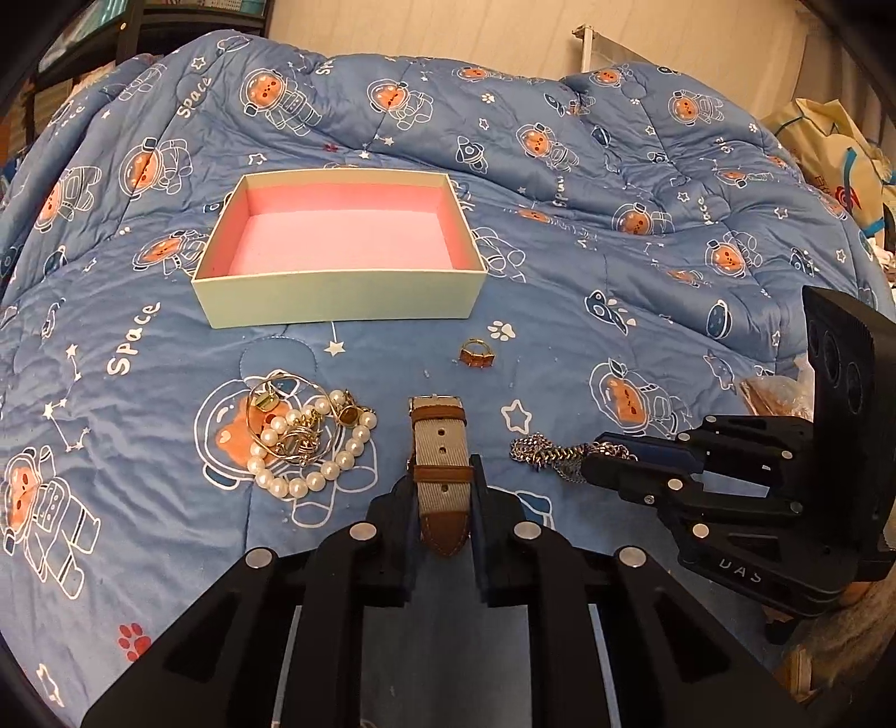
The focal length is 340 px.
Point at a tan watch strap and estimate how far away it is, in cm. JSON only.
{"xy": [440, 448], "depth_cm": 10.4}
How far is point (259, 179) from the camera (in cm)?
24.4
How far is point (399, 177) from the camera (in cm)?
28.4
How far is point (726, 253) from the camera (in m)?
0.371
